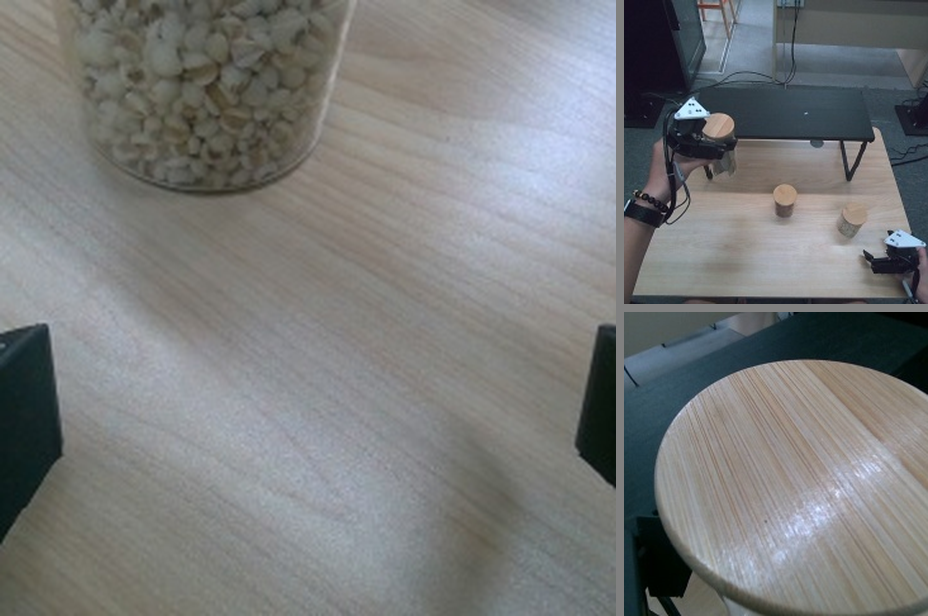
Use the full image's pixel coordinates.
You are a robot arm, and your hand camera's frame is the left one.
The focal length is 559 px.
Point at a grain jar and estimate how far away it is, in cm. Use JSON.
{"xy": [203, 88], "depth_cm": 11.3}
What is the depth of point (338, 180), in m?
0.147
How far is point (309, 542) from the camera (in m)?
0.101
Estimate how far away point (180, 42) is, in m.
0.105
